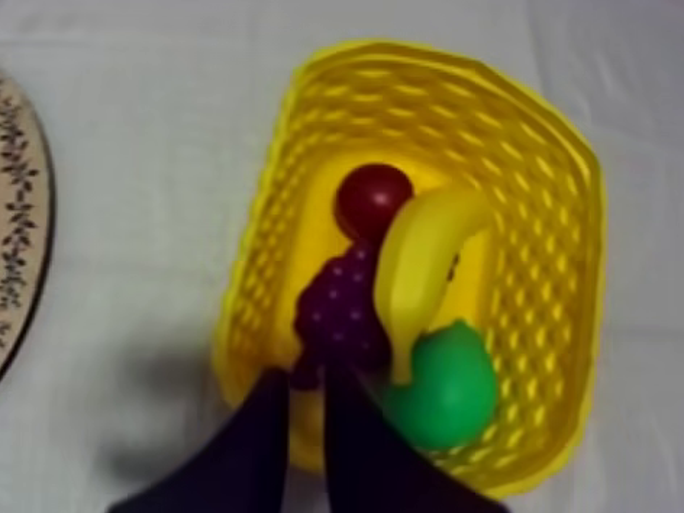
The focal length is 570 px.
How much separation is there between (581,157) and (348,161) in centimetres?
14.6

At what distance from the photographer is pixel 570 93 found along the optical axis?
420 millimetres

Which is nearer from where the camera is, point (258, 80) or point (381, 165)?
point (381, 165)

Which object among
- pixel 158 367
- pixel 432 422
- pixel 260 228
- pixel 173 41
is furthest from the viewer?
pixel 173 41

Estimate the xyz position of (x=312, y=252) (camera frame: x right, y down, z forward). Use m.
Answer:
(-0.018, -0.002, 0.341)

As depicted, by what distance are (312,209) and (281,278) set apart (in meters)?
0.05

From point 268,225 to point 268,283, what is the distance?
0.129ft

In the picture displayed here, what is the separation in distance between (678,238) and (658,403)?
0.453ft

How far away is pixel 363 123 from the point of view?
33.7cm

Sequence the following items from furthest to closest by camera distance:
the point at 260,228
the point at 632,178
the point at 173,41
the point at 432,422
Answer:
the point at 632,178 > the point at 173,41 > the point at 432,422 > the point at 260,228

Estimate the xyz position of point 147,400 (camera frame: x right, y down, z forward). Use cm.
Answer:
(-11.1, 8.3, 30.2)

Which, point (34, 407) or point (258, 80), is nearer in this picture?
point (34, 407)

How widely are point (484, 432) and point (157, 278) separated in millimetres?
207

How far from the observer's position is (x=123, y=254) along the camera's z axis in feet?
1.06

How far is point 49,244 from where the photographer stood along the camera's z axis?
30.9 centimetres

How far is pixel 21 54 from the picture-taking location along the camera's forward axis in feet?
1.13

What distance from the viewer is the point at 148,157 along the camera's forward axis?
0.34 metres

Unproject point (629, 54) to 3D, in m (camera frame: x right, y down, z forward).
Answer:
(0.268, -0.187, 0.450)

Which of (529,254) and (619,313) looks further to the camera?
(619,313)

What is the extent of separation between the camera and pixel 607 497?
335 mm

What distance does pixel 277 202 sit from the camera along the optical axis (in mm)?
269

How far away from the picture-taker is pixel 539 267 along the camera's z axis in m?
0.32

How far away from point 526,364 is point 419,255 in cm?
9.5
